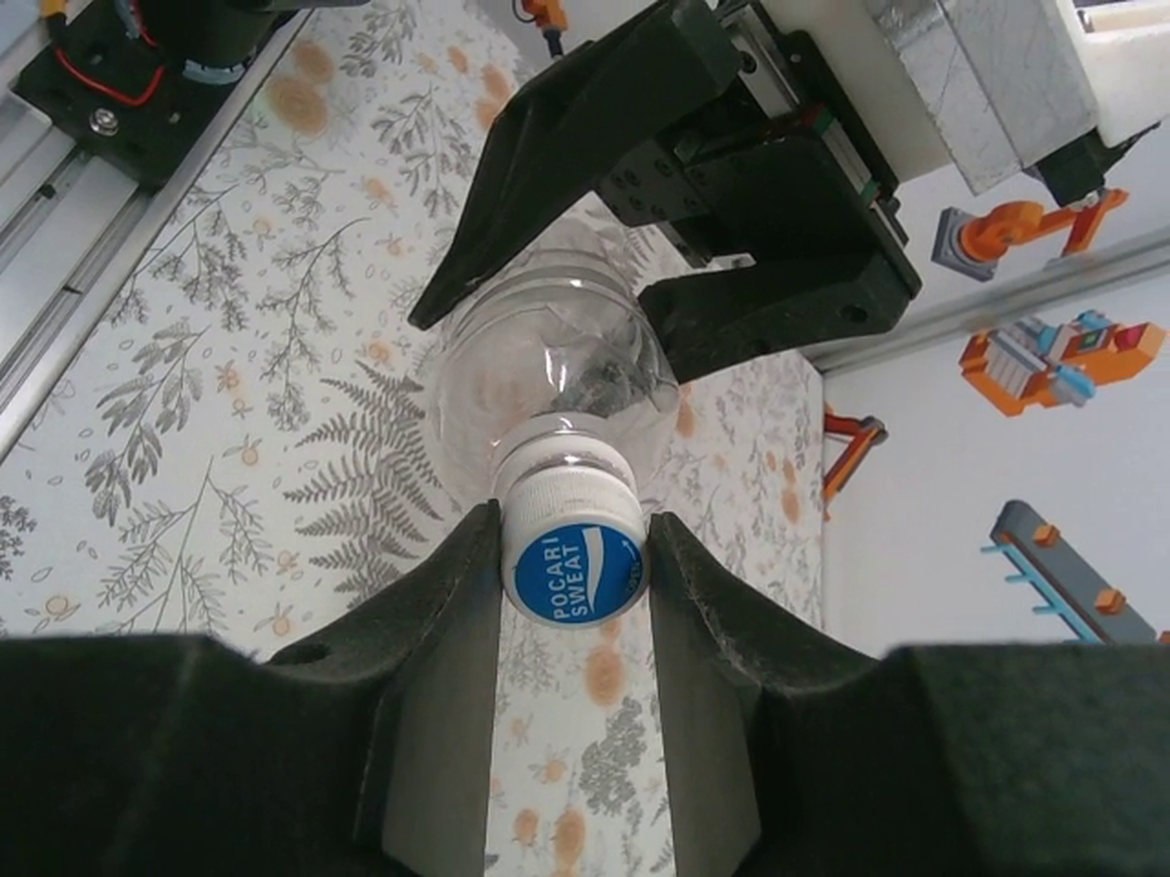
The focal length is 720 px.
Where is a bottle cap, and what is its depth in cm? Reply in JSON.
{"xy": [573, 560], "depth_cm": 13.6}
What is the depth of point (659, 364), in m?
0.20
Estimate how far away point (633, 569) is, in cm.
13.9
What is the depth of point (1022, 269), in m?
0.83
